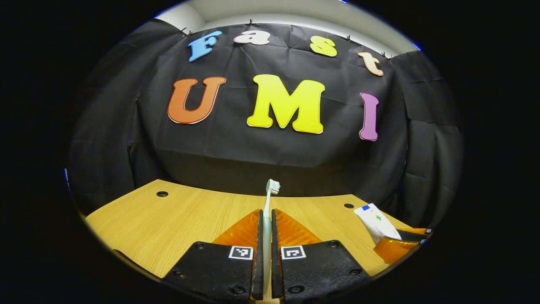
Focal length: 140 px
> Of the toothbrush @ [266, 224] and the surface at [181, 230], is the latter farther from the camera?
yes
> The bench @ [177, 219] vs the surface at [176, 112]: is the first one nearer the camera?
yes
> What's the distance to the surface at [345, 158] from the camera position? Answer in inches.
I'd say 23.3 inches.
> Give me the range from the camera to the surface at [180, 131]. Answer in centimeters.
Estimated at 51.2 centimeters.
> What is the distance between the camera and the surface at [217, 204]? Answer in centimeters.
The surface at [217, 204] sits about 44.5 centimeters away.
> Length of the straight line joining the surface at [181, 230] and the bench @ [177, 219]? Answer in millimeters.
roughly 57 millimeters
